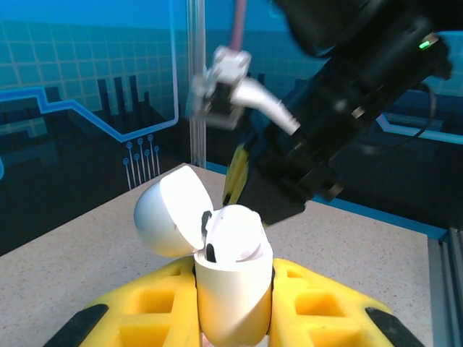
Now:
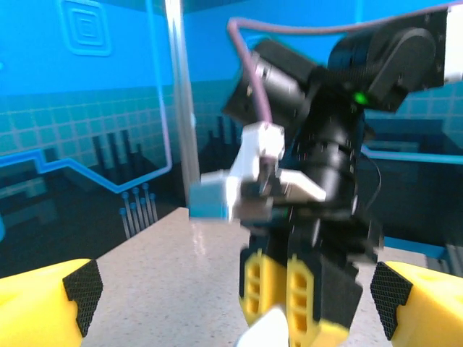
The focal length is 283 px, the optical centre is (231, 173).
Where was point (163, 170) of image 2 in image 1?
[170, 123]
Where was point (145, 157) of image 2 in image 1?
[153, 107]
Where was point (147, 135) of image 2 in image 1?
[156, 84]
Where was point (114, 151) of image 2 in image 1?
[120, 97]
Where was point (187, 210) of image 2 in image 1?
[190, 166]
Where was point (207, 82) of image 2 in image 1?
[225, 31]
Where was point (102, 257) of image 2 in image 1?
[103, 205]
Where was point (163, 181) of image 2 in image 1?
[168, 134]
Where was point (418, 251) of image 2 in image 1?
[421, 232]
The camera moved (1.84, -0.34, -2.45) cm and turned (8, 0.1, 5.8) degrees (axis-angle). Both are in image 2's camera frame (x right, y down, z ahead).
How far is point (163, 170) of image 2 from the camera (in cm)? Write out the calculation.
Match in image 1: (170, 123)
Lens distortion: small
With the camera's turn undone = (170, 123) rotated by (-8, -0.1, -5.8) degrees = (168, 169)
Shift in x = 168 − 163 = 5 px, too small to triangulate
Estimated depth ≈ 87.9 cm
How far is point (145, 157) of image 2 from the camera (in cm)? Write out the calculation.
Match in image 1: (153, 107)
Lens distortion: small
With the camera's turn undone = (153, 107) rotated by (-8, -0.1, -5.8) degrees = (150, 156)
Shift in x = 150 − 145 = 5 px, too small to triangulate
Estimated depth ≈ 81.0 cm
